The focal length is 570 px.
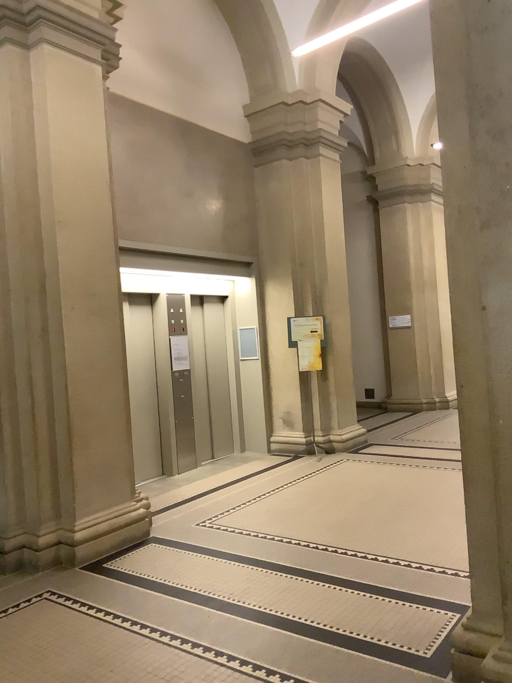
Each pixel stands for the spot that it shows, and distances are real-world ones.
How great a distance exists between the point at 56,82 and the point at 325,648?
425 cm

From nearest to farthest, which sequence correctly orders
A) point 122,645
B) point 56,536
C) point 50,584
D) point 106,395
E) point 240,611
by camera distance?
point 122,645
point 240,611
point 50,584
point 56,536
point 106,395

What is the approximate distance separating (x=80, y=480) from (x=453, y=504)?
10.0ft

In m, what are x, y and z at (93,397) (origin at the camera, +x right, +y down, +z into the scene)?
(-1.28, 0.50, 4.51)

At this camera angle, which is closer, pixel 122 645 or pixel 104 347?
pixel 122 645

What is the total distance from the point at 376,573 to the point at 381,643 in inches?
31.6

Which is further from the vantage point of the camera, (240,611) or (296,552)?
(296,552)

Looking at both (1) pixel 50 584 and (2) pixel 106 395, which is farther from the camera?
(2) pixel 106 395

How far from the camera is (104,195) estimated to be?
473 centimetres

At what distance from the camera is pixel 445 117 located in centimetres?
244

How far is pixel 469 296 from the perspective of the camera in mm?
2426

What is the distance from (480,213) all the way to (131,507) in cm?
357

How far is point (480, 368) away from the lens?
2.42 metres

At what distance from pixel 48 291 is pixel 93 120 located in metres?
1.54

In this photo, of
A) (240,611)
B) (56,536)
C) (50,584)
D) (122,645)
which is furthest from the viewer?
(56,536)

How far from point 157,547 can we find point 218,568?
27.4 inches

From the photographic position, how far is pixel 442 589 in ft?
10.9

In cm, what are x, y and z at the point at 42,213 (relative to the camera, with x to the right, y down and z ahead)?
(-159, -90, 426)

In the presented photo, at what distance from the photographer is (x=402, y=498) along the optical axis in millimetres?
4988

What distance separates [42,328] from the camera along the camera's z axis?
4316 millimetres

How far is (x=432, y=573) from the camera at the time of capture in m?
3.52

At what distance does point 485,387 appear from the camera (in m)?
2.41

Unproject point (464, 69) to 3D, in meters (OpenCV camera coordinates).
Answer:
(0.84, -1.06, 2.28)
